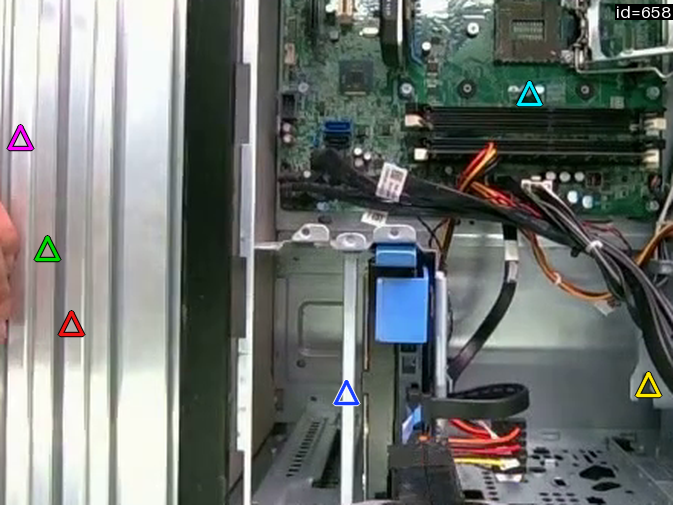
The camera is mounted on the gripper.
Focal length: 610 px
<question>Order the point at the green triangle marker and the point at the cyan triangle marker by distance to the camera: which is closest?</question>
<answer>point at the cyan triangle marker</answer>
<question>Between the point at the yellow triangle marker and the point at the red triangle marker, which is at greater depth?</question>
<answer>point at the red triangle marker</answer>
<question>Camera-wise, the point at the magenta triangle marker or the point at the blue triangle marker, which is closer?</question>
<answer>point at the blue triangle marker</answer>
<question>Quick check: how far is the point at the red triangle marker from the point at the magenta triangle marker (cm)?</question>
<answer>13.2</answer>
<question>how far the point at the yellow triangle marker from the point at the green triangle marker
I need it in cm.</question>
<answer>39.2</answer>
